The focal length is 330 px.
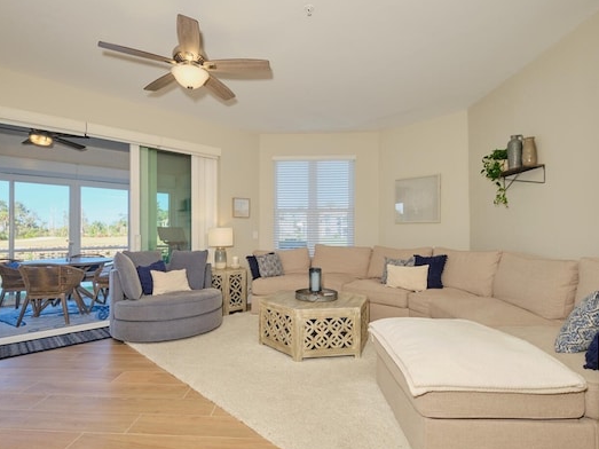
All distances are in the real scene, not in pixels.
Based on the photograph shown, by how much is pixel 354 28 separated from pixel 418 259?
9.00ft

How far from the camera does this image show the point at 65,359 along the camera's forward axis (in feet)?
9.59

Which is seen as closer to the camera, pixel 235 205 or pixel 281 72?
pixel 281 72

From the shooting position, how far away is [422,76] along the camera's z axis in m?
3.61

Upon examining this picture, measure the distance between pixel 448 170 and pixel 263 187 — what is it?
290 centimetres

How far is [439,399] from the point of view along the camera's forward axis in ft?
5.05

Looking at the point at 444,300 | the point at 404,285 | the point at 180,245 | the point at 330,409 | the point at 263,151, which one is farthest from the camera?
the point at 263,151

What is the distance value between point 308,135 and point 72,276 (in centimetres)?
410

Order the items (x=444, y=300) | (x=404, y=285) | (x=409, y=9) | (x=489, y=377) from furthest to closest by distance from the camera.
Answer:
(x=404, y=285) > (x=444, y=300) > (x=409, y=9) > (x=489, y=377)

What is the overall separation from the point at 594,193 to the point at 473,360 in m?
2.12

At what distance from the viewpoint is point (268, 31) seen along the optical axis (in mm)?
2726

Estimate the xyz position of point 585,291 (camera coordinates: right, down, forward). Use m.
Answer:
(2.04, 0.48, 2.44)

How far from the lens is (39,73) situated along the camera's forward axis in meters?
3.40

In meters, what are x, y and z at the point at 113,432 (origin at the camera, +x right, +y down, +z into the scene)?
(-1.08, 1.21, 1.84)

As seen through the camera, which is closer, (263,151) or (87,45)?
(87,45)

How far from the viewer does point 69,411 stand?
2037 millimetres

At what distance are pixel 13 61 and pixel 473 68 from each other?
4589 mm

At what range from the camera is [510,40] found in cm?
301

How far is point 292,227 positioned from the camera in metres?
5.73

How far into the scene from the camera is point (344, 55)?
313 centimetres

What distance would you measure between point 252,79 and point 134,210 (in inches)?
89.5

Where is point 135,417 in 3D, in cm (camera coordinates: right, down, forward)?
(-103, 121, 199)

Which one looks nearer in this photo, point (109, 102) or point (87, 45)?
point (87, 45)
